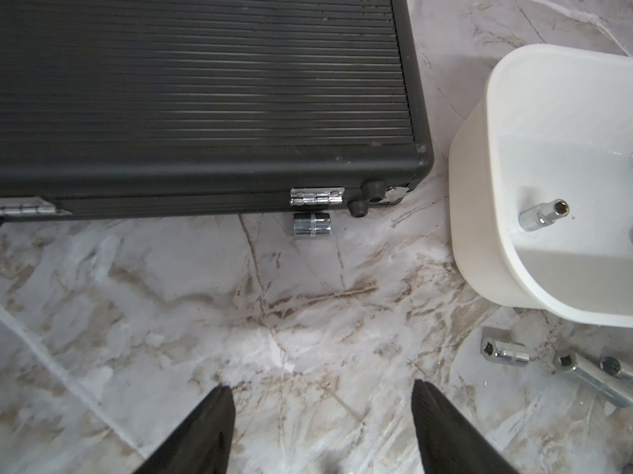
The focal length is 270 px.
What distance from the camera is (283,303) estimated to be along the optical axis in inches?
7.28

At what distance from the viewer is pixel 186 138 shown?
0.463ft

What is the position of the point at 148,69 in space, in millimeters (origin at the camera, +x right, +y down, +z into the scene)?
(-89, -84, 148)

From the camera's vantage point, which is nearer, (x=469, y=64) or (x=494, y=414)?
(x=494, y=414)

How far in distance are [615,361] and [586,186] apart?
13.3 cm

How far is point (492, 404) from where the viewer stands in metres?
0.181

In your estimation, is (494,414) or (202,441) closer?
(202,441)

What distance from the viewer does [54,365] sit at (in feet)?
0.541

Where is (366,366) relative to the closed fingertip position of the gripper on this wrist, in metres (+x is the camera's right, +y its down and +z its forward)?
(0.031, 0.030, 0.086)

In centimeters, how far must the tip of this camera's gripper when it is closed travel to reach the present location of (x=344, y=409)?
9.7

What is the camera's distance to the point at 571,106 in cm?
20.4

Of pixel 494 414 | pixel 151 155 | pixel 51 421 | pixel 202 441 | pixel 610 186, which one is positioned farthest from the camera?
pixel 610 186

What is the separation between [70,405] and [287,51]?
0.768 feet

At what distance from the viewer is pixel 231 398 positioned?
0.094 metres

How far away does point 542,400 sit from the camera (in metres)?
0.184

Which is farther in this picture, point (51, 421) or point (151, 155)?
point (51, 421)

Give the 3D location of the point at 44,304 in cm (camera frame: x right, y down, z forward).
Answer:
(-17.2, 4.0, 17.2)

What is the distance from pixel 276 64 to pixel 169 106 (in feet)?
0.201

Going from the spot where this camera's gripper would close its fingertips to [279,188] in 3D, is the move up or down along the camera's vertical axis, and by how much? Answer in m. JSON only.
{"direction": "up", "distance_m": 0.079}

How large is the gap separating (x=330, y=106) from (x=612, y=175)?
0.872 feet

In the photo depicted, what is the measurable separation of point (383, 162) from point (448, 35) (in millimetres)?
198

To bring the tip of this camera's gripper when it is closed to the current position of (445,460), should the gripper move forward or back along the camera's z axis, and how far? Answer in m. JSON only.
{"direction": "back", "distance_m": 0.025}

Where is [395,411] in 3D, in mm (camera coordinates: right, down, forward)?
(53, 110, 174)

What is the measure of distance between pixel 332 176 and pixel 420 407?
108 millimetres

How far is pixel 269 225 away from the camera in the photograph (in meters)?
0.197

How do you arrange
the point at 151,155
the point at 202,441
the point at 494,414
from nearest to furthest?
the point at 202,441
the point at 151,155
the point at 494,414

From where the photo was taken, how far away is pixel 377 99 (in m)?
0.155
